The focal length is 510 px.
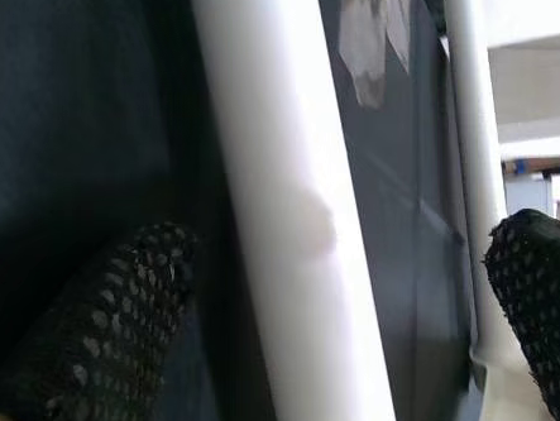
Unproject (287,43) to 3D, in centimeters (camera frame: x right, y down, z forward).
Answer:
(0.2, -3.7, 11.4)

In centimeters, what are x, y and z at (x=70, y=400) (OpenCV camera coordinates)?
(-2.4, 2.2, 5.9)

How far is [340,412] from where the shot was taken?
118 mm

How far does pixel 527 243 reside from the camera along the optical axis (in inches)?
3.20

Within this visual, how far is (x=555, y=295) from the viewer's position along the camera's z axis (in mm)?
74

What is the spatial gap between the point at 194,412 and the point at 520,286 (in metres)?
0.076

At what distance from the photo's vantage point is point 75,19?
0.097 metres

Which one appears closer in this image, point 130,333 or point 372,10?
point 130,333

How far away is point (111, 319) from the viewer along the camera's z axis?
0.070m

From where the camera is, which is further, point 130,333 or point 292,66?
point 292,66

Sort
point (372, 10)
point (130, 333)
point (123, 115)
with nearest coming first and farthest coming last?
1. point (130, 333)
2. point (123, 115)
3. point (372, 10)

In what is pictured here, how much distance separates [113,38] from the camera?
105 millimetres

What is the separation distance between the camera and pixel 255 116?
4.43 inches

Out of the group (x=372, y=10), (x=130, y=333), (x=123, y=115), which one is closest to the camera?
(x=130, y=333)

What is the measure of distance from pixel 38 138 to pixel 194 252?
38 millimetres

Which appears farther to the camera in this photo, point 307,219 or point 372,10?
point 372,10

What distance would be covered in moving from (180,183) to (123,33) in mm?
33

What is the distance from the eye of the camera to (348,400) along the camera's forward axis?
0.118 meters

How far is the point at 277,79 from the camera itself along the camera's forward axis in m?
0.113

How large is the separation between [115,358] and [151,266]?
20 mm

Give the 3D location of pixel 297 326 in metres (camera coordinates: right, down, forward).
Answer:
(0.004, 0.026, 0.115)

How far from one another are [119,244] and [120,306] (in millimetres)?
15
